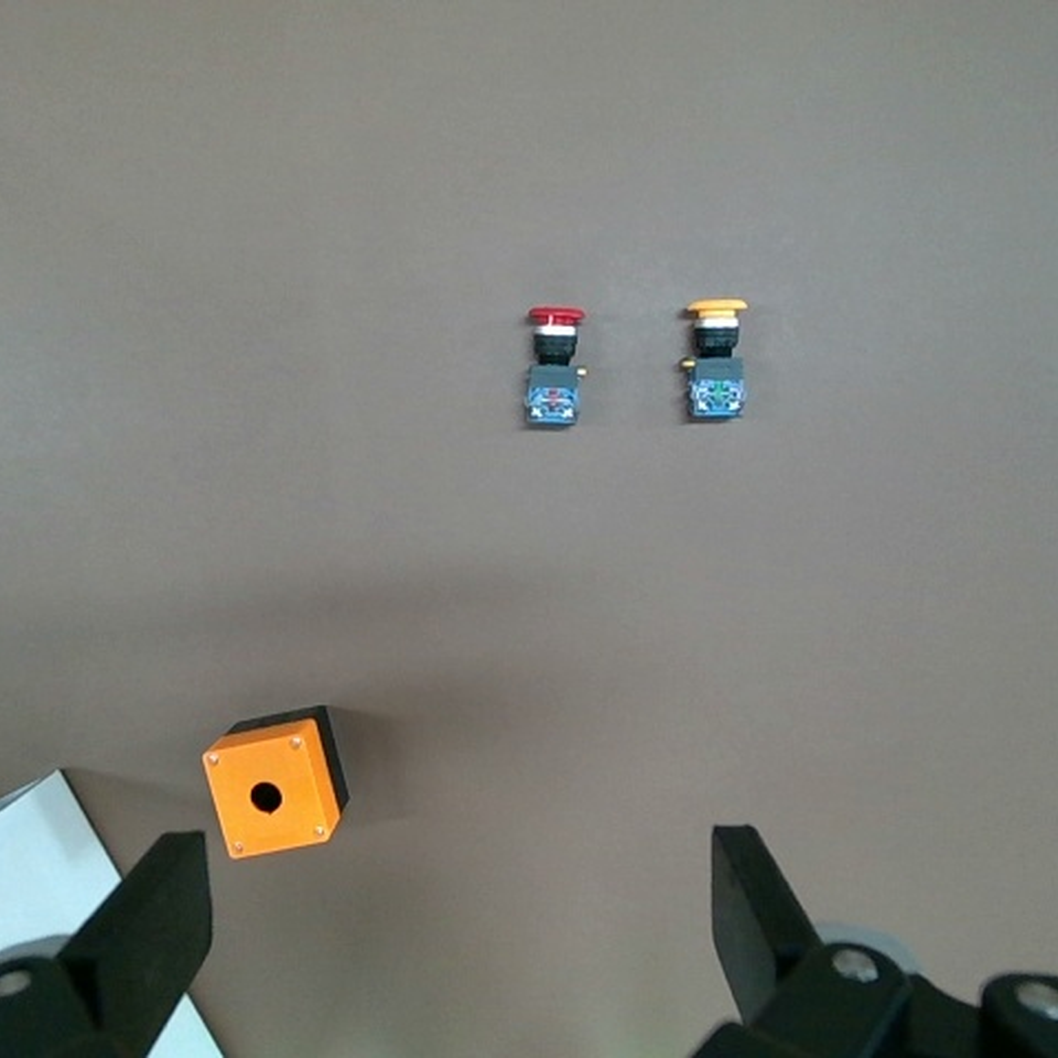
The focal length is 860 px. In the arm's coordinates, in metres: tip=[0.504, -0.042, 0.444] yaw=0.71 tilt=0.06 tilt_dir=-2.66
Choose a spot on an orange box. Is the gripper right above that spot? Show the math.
Orange box: at (274, 770)
Going straight down, the gripper lands at: (533, 552)
Offset right in the image ≈ -0.172 m
Offset up in the image ≈ -0.139 m
Image right, in the arm's axes = (cos(yaw), sin(yaw)) = (cos(0.71), sin(0.71)) = (0.758, 0.652)
Image up, in the arm's axes = (-sin(yaw), cos(yaw)) = (-0.652, 0.758)
Move = offset right * image right + offset up * image up = -0.172 * (0.758, 0.652) + (-0.139) * (-0.652, 0.758) = (-0.040, -0.218) m
Target = tip + move = (0.504, -0.042) + (-0.040, -0.218) = (0.464, -0.260) m
Distance to move = sqrt((-0.040)^2 + (-0.218)^2) = 0.222 m
Lined up (within 0.02 m)? 0.222 >= 0.02, so no
